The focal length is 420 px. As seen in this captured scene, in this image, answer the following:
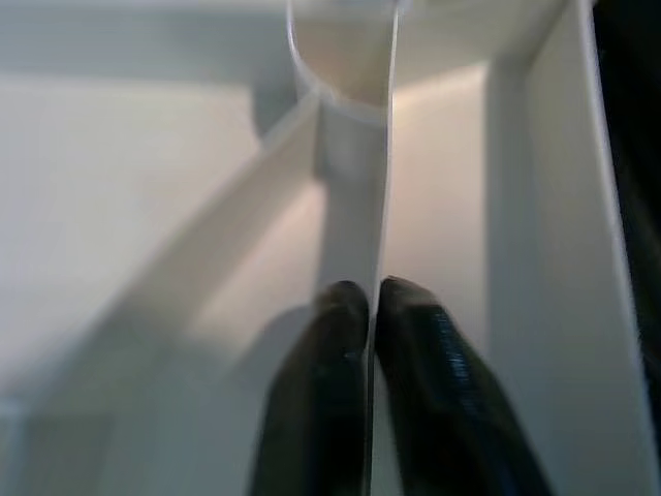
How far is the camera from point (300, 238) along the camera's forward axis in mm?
136

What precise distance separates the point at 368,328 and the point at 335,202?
65 mm

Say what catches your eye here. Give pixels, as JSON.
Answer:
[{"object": "thin rib", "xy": [387, 155]}]

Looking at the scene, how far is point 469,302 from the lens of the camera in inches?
4.78

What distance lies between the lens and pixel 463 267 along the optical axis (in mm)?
128

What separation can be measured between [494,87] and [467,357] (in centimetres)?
13.0

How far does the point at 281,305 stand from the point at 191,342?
0.092 feet

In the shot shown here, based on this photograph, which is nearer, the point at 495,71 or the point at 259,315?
the point at 259,315

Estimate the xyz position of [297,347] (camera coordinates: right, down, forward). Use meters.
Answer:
(-0.007, 0.018, 0.073)

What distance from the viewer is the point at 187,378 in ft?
0.381

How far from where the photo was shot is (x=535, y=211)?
0.445 ft

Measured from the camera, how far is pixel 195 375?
0.382 ft

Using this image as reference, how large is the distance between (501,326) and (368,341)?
2.13 inches

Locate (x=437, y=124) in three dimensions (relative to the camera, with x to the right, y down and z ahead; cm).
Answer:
(3.8, -4.6, 15.3)

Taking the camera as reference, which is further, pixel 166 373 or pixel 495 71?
pixel 495 71

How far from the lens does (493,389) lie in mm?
64

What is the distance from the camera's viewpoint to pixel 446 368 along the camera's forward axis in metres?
0.065
